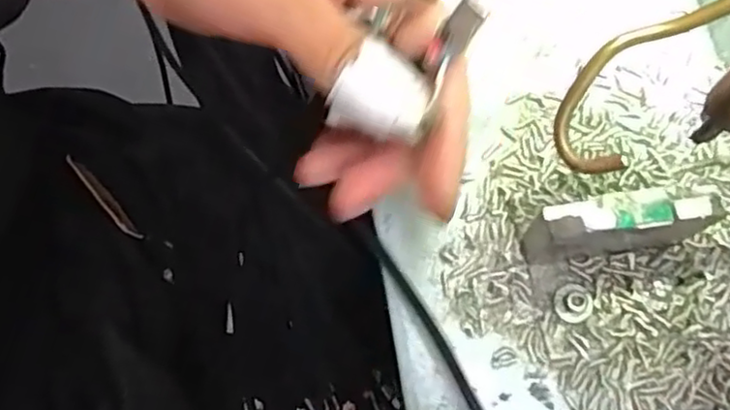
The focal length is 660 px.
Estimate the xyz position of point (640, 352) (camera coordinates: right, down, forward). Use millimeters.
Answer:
(87, 46, 211)

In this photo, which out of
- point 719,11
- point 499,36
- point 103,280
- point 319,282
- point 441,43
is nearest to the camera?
point 719,11

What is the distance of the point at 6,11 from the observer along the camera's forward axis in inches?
8.80

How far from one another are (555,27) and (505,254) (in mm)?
90

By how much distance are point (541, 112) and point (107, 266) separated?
23.3cm

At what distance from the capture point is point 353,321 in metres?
0.436

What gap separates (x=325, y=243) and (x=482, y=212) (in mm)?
232

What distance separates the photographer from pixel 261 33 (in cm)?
17.3

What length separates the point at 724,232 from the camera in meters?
0.217

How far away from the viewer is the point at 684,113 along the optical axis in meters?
0.232

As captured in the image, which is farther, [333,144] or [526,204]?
[526,204]

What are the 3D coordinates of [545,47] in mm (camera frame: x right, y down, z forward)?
(68, -59, 244)

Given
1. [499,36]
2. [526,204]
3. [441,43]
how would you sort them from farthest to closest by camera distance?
1. [499,36]
2. [526,204]
3. [441,43]

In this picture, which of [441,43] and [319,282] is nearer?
[441,43]

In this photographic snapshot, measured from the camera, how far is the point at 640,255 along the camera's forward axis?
217 mm

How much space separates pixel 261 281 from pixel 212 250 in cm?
3.7

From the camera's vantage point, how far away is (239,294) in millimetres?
432

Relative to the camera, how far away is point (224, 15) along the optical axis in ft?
0.565

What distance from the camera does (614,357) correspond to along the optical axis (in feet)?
0.693

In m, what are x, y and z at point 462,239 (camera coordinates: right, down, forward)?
(0.033, 0.012, 0.225)

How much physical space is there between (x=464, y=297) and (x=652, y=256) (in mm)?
62

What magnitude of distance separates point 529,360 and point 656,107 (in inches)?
3.99
